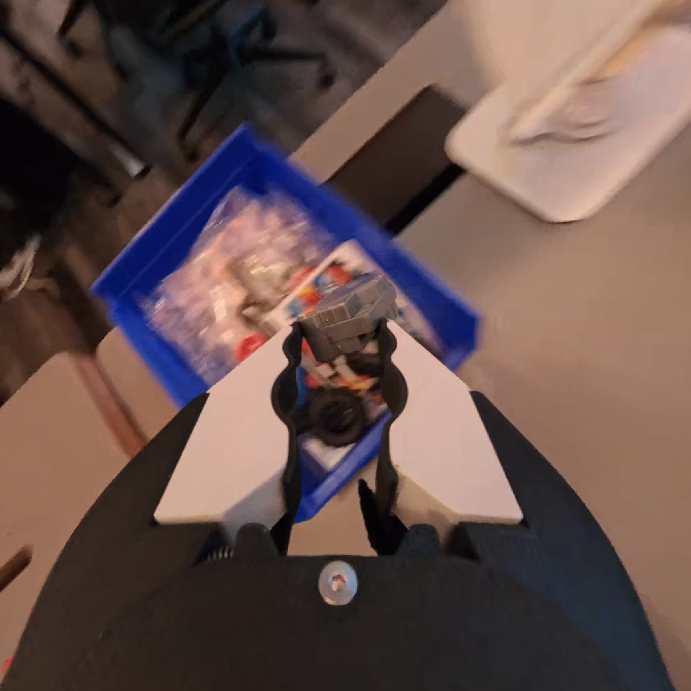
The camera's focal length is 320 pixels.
Out of the point at (644,360) and the point at (454,444), closest to the camera is the point at (454,444).
Between the point at (157,358) and the point at (540,508), the one that comes first in depth is the point at (540,508).
The z-distance from the camera to the table near (580,390) is 30cm.
